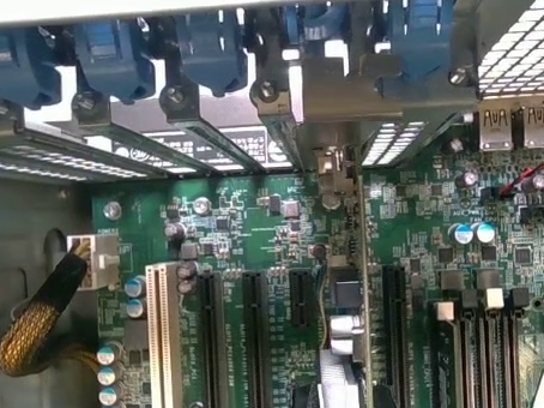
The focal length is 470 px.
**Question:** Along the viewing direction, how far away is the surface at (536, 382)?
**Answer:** 19.5 centimetres

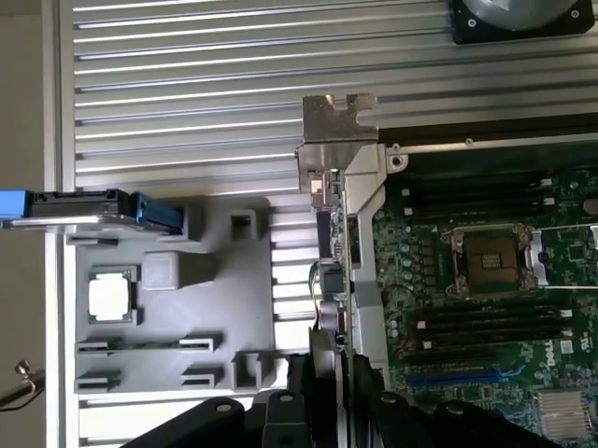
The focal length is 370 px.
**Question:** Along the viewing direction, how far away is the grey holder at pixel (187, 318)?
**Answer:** 40.3 centimetres

